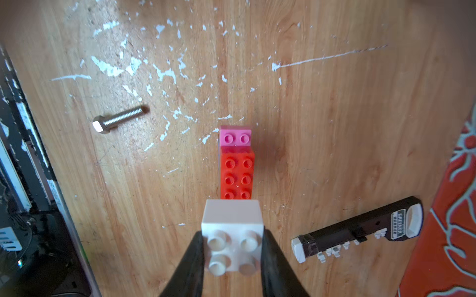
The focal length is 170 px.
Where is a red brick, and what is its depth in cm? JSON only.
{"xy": [236, 177], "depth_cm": 16.2}
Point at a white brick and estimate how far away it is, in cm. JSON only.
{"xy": [233, 226], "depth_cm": 8.5}
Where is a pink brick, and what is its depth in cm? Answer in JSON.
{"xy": [235, 138], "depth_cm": 17.0}
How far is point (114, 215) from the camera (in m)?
0.29
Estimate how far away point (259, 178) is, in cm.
29.8
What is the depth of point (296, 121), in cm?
27.4
